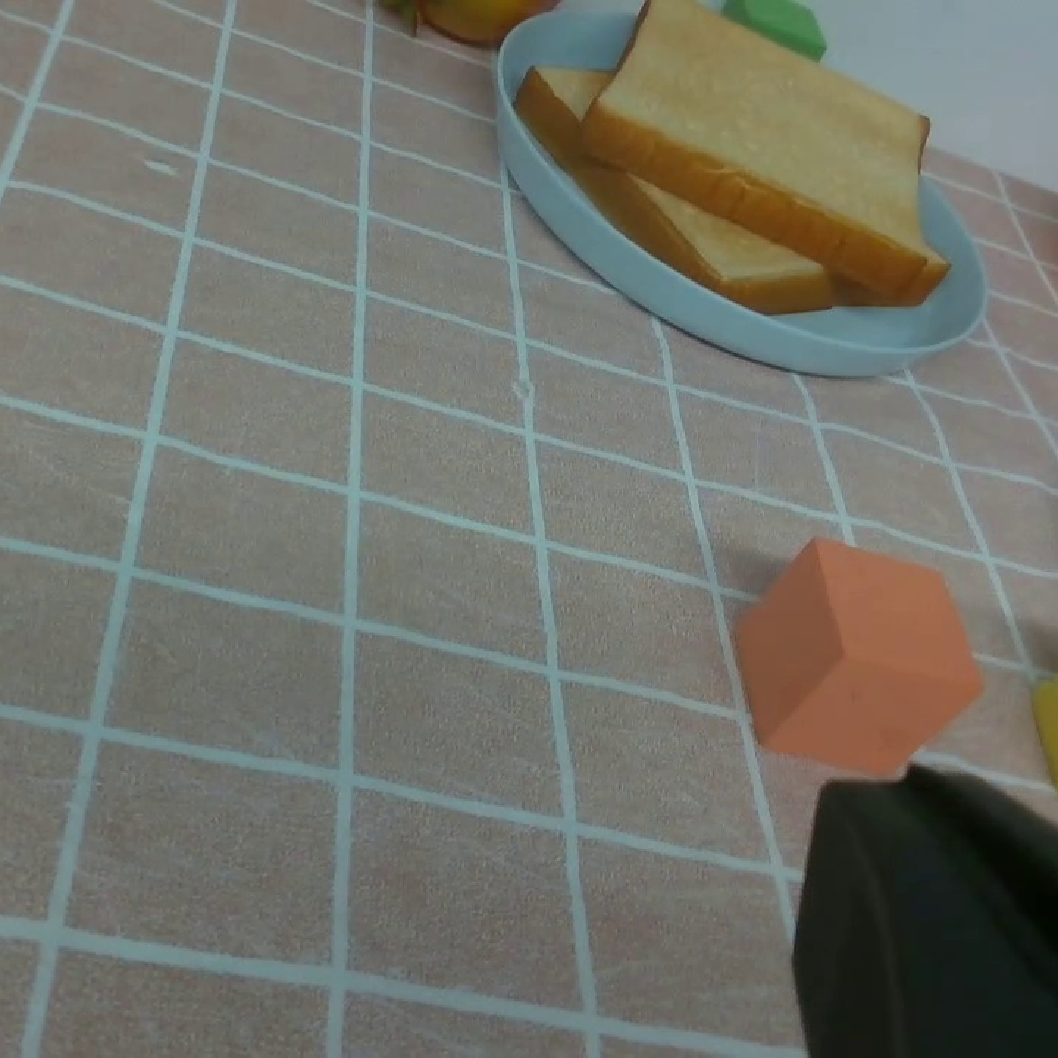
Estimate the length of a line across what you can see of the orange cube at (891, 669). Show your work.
Actual size ≈ 5.6 cm
Edges: (736, 628), (979, 693)
Apparent size = √((979 − 736)² + (693 − 628)²) = 252 px
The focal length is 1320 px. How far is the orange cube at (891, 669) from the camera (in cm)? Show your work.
Distance from the camera = focal length × actual size ÷ apparent size = 1320 × 5.6 ÷ 252 = 29.3 cm
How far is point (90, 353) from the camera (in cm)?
29.7
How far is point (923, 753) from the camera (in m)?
0.32
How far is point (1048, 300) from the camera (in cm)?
54.6
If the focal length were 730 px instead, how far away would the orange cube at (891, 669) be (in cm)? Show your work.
Distance from the camera = focal length × actual size ÷ apparent size = 730 × 5.6 ÷ 252 = 16.2 cm
